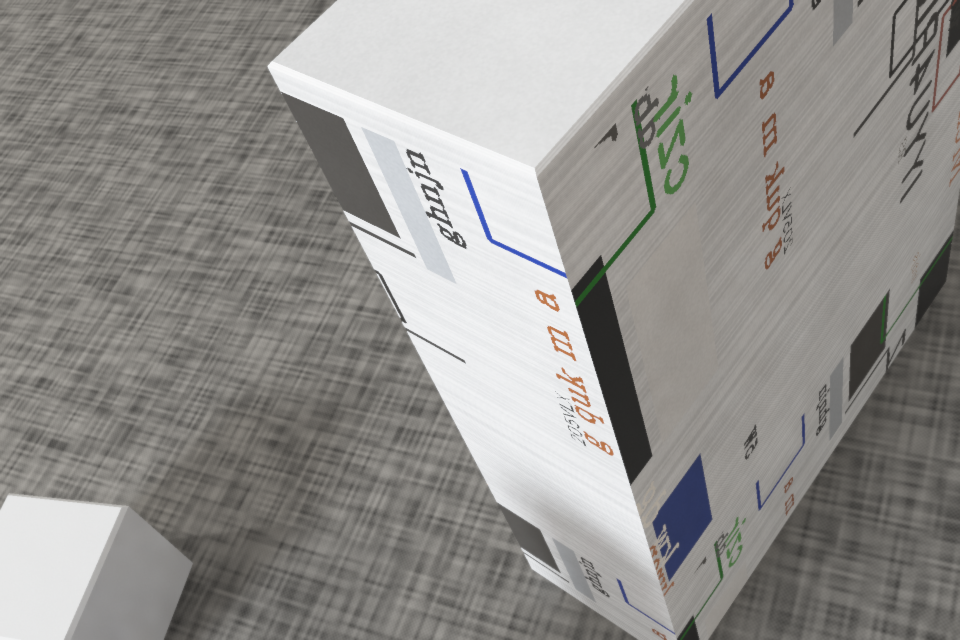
What's the depth to pixel (109, 588)? [millimetres] 335 millimeters
If I'm looking through this camera, how far away is pixel (303, 613)? [millimetres] 357 millimeters
Determine the distance from pixel (303, 613) to pixel (414, 241). [millimetres] 201 millimeters
What's the depth of pixel (47, 428) in this frame? [millimetres] 435 millimeters
What's the range from the camera to pixel (14, 528)? [millimetres] 348 millimeters
